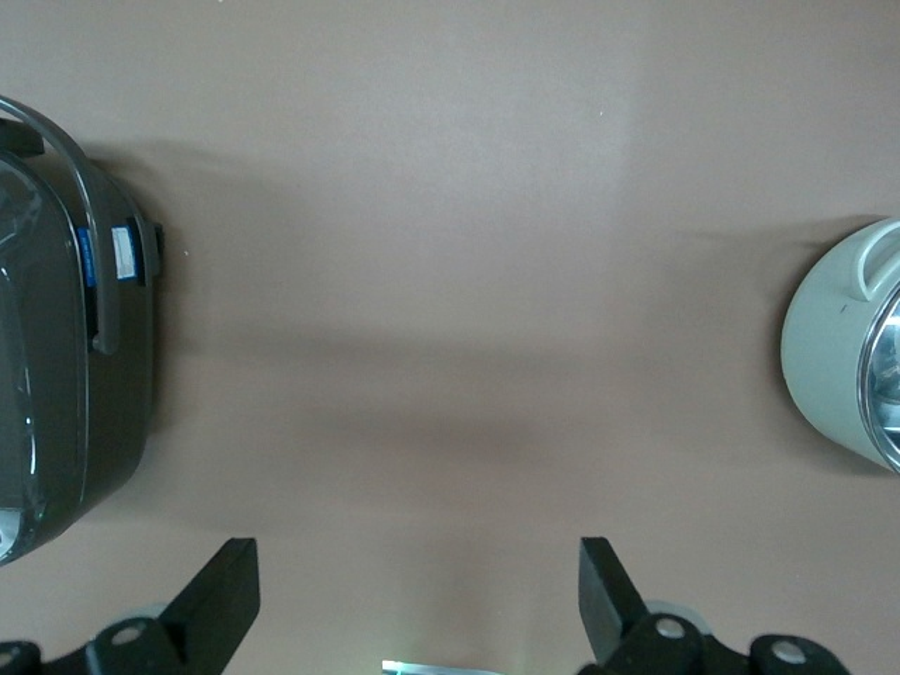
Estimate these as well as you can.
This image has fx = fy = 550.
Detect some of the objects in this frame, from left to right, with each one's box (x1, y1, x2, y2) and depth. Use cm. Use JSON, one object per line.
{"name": "dark gray plastic container", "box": [0, 97, 162, 564], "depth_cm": 41.7}
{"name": "light green pot", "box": [782, 219, 900, 471], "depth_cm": 47.4}

